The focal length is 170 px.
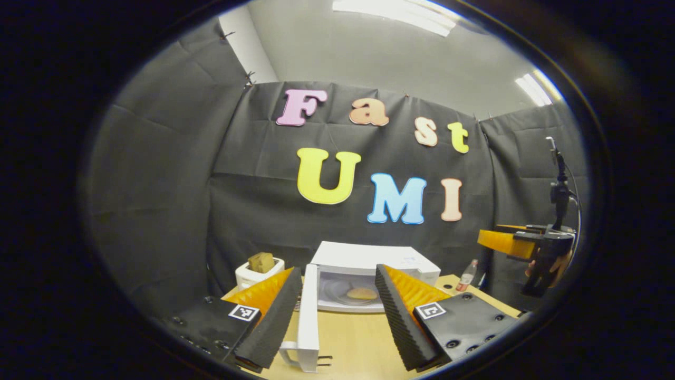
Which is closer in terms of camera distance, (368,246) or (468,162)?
(368,246)

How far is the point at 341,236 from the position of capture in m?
0.873

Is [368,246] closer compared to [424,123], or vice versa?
[368,246]

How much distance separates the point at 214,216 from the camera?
30.20 inches

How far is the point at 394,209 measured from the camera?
3.026 ft

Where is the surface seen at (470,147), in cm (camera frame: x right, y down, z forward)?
(99.2, -38.1, 93.5)

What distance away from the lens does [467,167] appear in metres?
0.935

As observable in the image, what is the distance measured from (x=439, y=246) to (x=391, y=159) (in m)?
0.705

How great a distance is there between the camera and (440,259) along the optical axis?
880mm

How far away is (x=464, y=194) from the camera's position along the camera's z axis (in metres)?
0.933

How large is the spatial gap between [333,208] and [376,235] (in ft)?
0.963

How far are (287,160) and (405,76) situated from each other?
217.0 centimetres

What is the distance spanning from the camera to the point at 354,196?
2.985ft

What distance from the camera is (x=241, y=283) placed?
16.78 inches

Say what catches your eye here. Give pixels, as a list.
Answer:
- gray ceiling (369, 50)

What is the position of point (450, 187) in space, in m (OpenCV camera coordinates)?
(0.736, -0.038, 0.937)

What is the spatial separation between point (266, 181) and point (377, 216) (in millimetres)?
646
